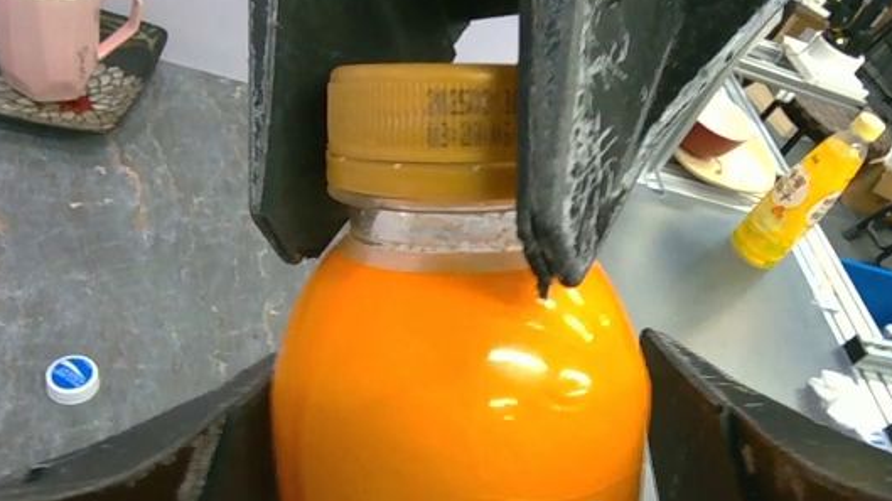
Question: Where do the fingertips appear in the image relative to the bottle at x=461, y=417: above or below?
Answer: above

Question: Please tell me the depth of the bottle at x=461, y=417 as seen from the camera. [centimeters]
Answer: approx. 8.2cm

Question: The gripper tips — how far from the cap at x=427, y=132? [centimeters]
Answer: approx. 7.3cm

